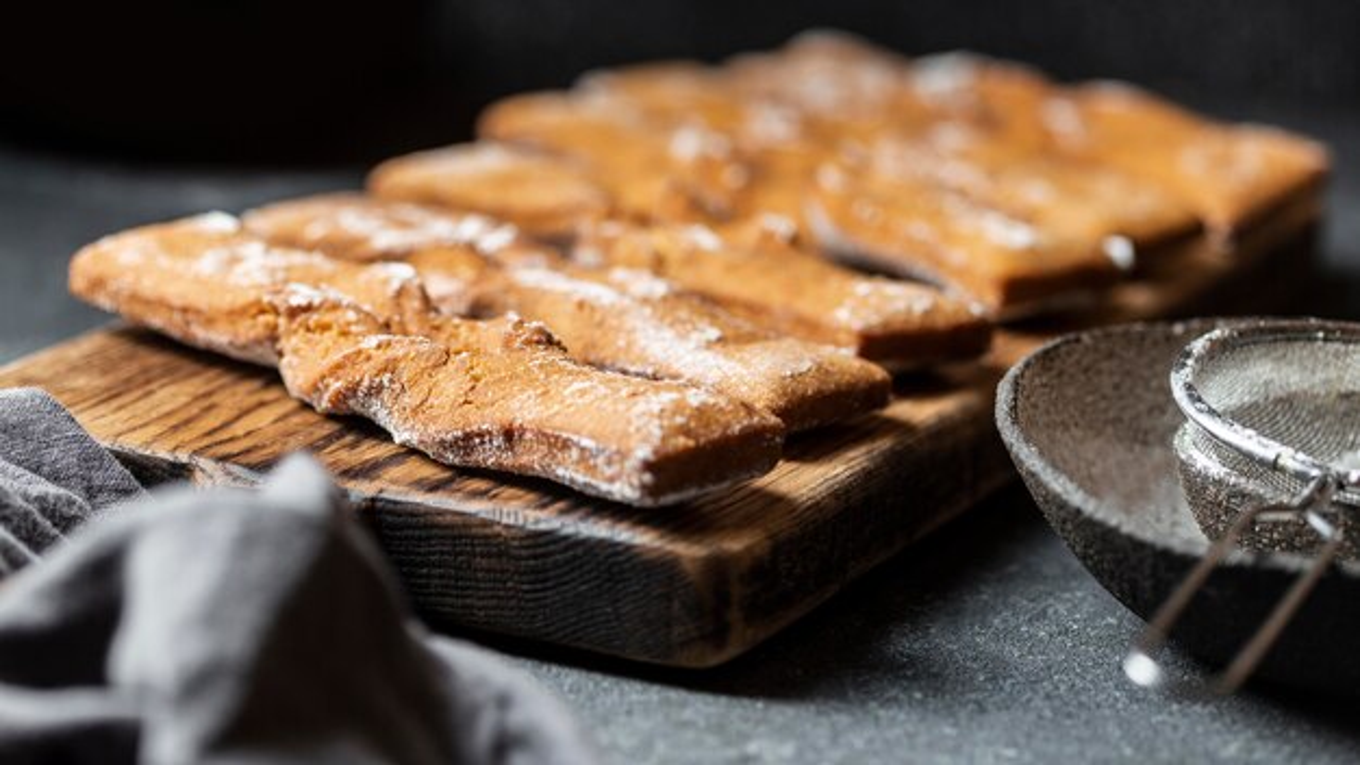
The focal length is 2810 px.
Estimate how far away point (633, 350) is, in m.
0.507
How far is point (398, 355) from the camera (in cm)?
49.1
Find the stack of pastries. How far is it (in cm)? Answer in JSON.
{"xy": [704, 251], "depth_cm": 56.1}
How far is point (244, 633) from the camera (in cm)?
38.1
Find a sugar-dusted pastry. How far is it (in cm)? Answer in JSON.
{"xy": [422, 366], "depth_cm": 48.8}
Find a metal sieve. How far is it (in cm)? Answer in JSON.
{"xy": [1263, 463], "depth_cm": 45.0}
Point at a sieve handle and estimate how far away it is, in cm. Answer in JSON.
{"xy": [1267, 629], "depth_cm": 41.5}
